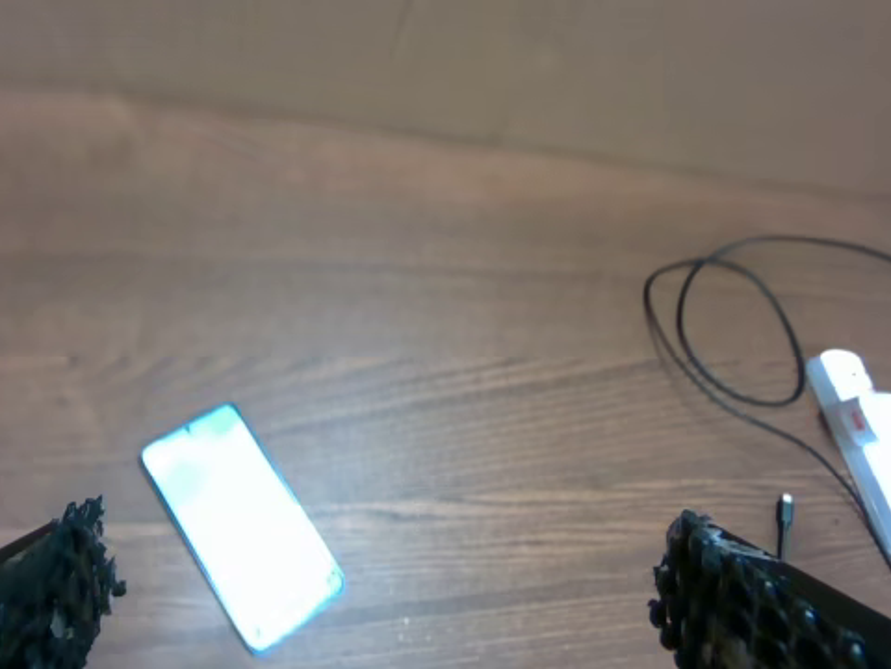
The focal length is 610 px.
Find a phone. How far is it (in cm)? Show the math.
Pixel: (264, 556)
Endpoints: (184, 425), (302, 623)
Apparent size = sqrt((302 - 184)^2 + (623 - 425)^2) = 230 px
Physical size: about 15.8 cm
Depth = focal length * physical size / apparent size = 610 * 15.8 / 230 = 41.9 cm
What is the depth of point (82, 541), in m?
0.092
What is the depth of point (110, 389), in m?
0.432
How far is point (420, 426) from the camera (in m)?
0.494
